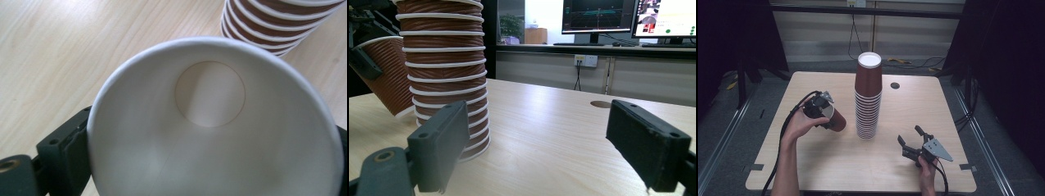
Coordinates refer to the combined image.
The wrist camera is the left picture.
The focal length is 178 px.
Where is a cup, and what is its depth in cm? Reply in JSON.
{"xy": [212, 122], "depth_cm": 15.0}
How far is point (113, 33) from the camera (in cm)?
21.5
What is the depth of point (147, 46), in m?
0.208
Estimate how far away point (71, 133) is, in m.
0.066
